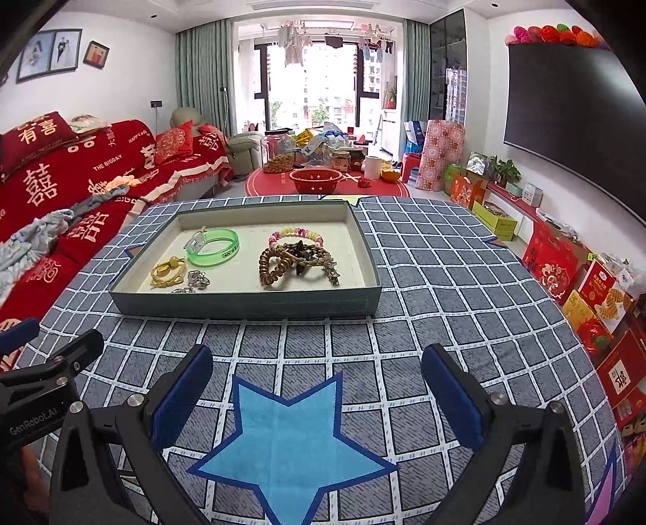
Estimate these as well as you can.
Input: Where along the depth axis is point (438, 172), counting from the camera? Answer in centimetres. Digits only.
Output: 214.3
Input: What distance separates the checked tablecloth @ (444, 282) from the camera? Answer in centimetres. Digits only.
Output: 26.5
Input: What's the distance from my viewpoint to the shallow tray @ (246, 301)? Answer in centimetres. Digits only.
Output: 20.9
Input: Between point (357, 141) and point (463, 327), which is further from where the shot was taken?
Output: point (357, 141)
